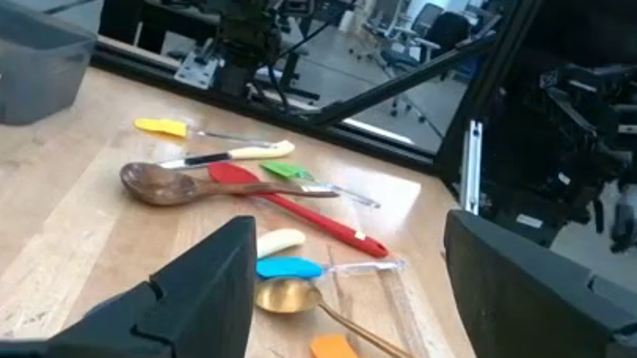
<question>How far forward along the tool axis does the gold spoon at column 286, row 294 sit relative to the gripper's fingertips?</question>
<answer>22 cm.</answer>
<question>Teleop check: in the wrist view, should I jog up or down to line up with the gold spoon at column 286, row 294, and how far?</question>
<answer>18 cm down.</answer>
<question>Which direction, left or right, aligns the end effector with the gold spoon at column 286, row 294?</question>
<answer>Left.</answer>
